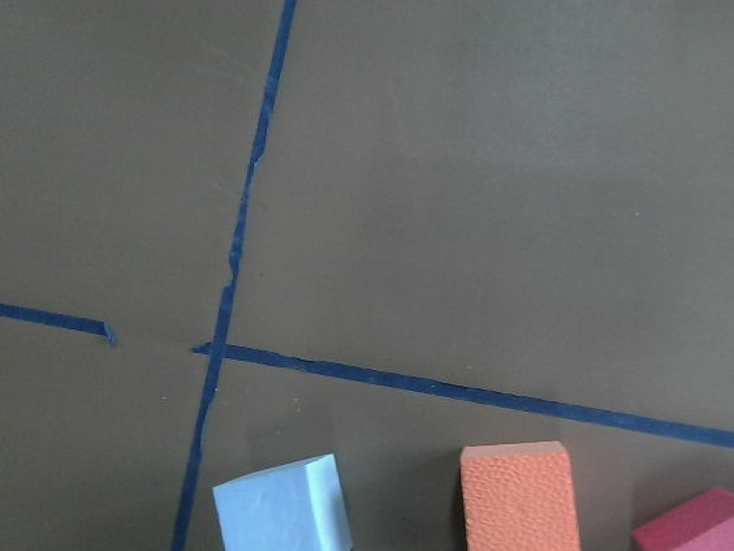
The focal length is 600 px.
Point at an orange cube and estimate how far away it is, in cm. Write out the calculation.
Location: (518, 500)
Edges: (465, 509), (574, 501)
Apparent span = √((574 − 465)² + (509 − 501)²) = 109 px
True span ≈ 5.9 cm
Distance = focal length × true span ÷ apparent span = 600 × 5.9 ÷ 109 = 32.5 cm
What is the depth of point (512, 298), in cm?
40.1
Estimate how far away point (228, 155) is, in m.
0.44
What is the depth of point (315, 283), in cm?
42.0
